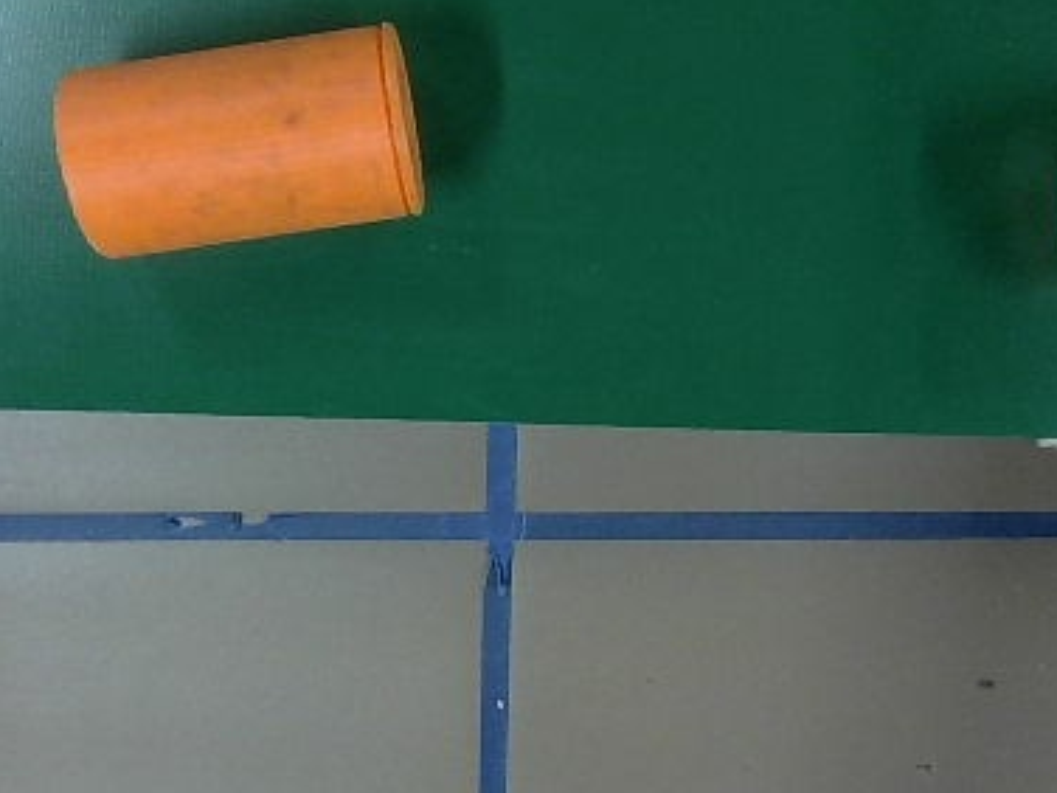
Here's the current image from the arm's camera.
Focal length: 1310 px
Prompt: Jaw opening for the plain orange cylinder at (285, 136)? Round it. Tell me briefly.
Response: Maybe 4 cm.

